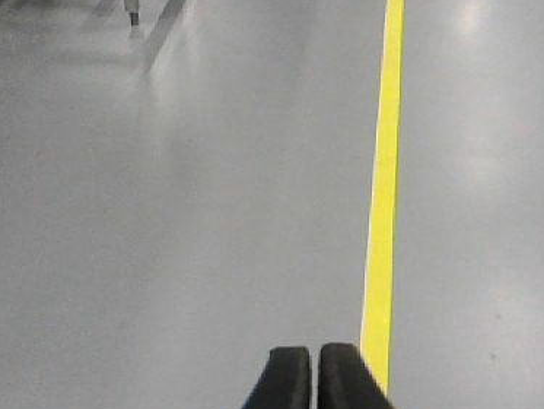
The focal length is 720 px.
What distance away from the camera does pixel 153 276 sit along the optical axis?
1513mm

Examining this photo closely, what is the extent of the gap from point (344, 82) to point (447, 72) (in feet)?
1.038

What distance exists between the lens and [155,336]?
1391 mm

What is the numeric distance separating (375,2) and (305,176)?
0.992 m

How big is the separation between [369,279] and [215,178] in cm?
48.2

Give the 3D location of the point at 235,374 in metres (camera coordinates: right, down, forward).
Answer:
(-0.067, 0.313, 1.321)

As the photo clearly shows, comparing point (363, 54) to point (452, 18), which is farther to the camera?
point (452, 18)

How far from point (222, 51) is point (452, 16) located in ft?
2.608

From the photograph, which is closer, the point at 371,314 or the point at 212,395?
the point at 212,395

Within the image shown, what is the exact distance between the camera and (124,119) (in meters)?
1.951

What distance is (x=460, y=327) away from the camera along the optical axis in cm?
139.9

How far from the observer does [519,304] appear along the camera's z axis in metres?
1.444

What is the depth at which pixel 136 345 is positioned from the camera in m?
1.377

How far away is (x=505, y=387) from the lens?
4.242ft

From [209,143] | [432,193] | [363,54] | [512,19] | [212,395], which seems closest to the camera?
[212,395]

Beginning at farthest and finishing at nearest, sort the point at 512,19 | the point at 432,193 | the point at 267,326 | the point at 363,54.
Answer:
1. the point at 512,19
2. the point at 363,54
3. the point at 432,193
4. the point at 267,326

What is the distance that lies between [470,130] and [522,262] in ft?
1.618

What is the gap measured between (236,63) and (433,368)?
118.8 centimetres

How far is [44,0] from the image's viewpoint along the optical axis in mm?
2477

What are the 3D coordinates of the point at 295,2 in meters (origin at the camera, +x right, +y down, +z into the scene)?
(0.081, -0.691, 2.479)

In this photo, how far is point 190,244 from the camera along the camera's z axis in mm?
1583

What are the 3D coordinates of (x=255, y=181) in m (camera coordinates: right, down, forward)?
(-0.039, -0.054, 1.745)

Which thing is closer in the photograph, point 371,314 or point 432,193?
point 371,314
